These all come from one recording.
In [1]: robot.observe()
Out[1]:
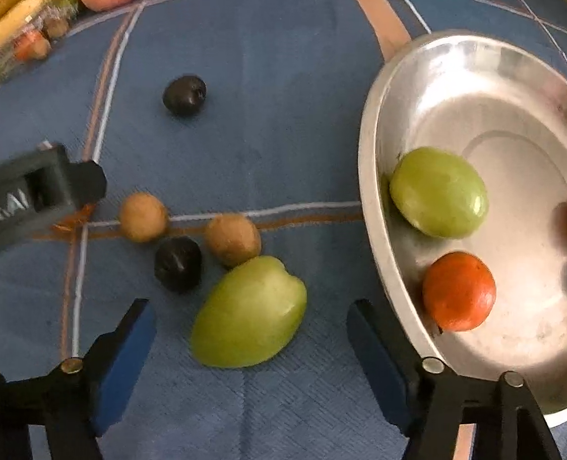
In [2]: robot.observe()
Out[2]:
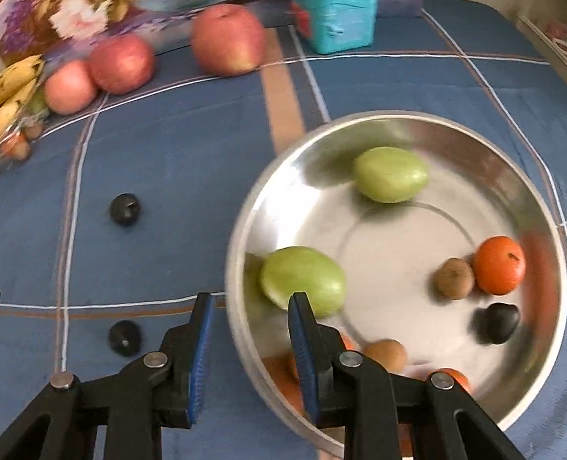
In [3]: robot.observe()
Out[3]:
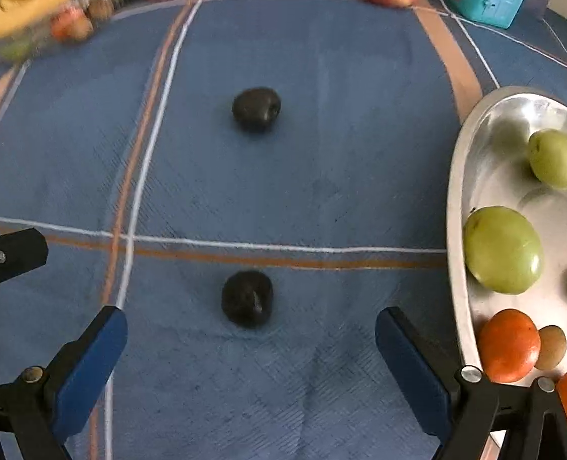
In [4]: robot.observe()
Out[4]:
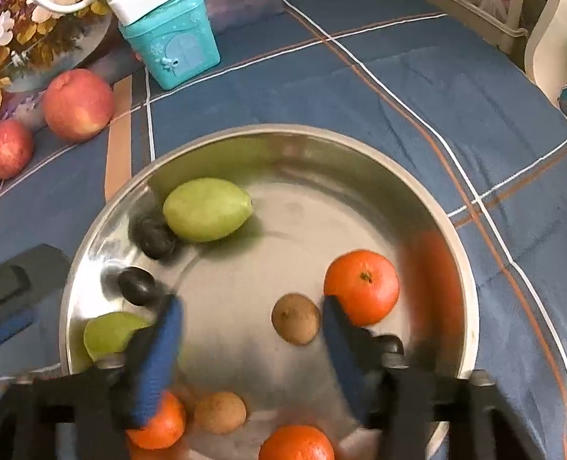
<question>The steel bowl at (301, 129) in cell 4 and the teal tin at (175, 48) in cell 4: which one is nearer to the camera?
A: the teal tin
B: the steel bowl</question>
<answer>B</answer>
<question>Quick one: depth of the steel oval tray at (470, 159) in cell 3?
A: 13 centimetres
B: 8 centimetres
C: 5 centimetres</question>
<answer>A</answer>
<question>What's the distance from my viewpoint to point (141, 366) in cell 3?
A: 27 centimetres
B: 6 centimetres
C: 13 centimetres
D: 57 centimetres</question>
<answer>C</answer>
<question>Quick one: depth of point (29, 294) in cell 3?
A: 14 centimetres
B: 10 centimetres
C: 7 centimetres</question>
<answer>A</answer>
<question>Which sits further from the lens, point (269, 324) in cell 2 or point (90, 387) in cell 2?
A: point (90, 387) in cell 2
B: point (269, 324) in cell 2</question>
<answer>B</answer>
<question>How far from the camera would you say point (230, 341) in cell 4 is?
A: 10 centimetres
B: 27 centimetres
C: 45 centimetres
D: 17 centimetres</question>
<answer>D</answer>
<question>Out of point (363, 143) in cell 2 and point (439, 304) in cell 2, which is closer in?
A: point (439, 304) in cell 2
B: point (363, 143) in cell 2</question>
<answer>A</answer>
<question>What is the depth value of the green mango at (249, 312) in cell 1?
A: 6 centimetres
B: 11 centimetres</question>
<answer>B</answer>
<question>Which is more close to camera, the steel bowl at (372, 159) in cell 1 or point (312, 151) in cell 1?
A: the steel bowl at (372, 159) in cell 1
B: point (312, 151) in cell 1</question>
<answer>A</answer>
